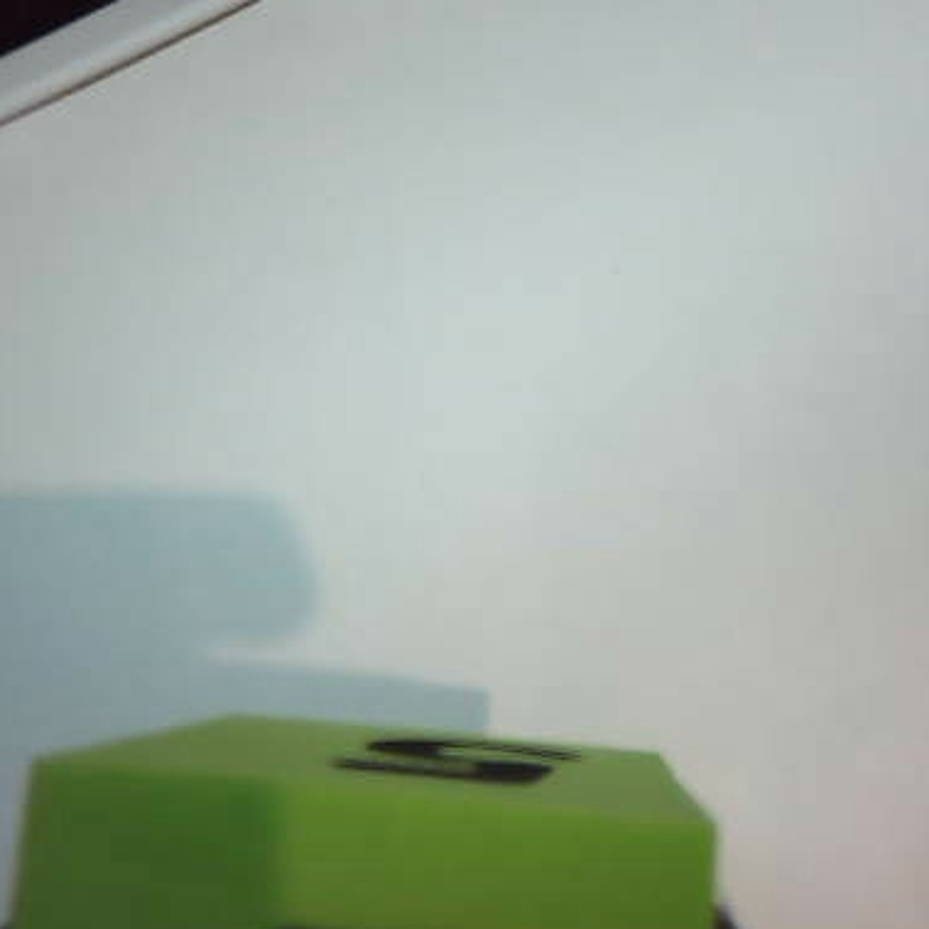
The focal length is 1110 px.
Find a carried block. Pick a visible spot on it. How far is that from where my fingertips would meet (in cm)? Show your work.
Where the fingertips would meet: at (375, 899), depth ≈ 9.5 cm
Carried block: at (356, 891), depth ≈ 7.4 cm
Forward = object depth - fingertip depth = 7.4 - 9.5 = -2.1 cm
Right of the fingertips ≈ 0.1 cm
Down from the fingertips ≈ -0.9 cm
Distance = √(forward² + right² + down²) = √((-2.1)² + 0.1² + (-0.9)²) = 2.3 cm
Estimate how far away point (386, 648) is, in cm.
19.4
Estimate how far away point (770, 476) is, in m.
0.200
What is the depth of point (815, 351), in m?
0.205
